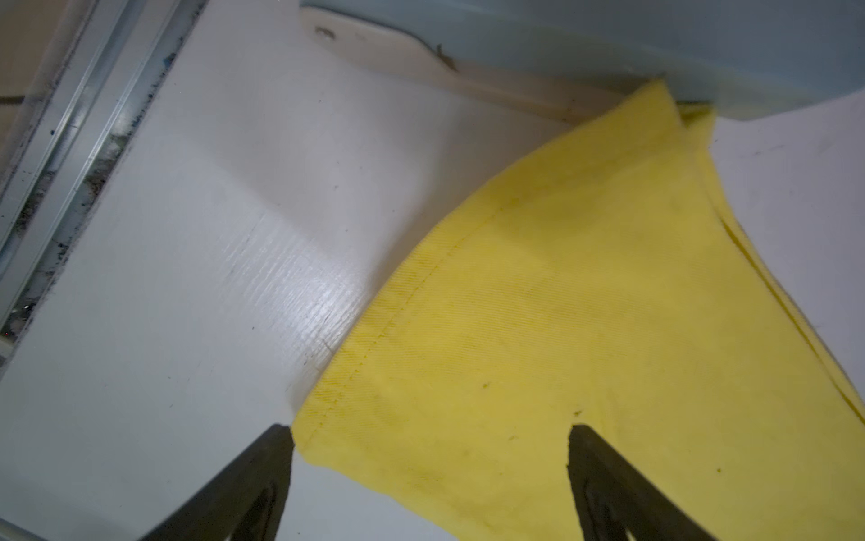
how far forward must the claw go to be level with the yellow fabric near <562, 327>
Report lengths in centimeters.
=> 5.6 centimeters
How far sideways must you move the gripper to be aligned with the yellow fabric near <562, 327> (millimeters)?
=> right 63 millimeters
